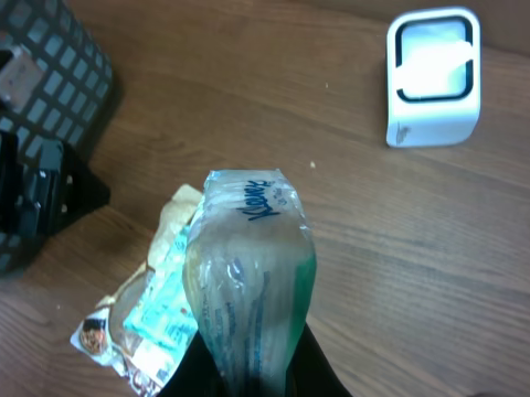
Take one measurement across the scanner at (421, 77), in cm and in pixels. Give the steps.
Real size ≈ 8.9 cm
Endpoints: (387, 77), (480, 77)
Size in the image = 480 - 387 = 93 px
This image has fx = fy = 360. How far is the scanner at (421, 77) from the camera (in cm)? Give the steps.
Distance from the camera = focal length × real size / size in the image = 360 × 8.9 / 93 = 34.5 cm
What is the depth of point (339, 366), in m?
0.370
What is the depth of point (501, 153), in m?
0.391
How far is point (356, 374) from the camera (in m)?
0.365
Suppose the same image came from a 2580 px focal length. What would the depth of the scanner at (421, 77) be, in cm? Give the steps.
Distance from the camera = focal length × real size / size in the image = 2580 × 8.9 / 93 = 246.9 cm
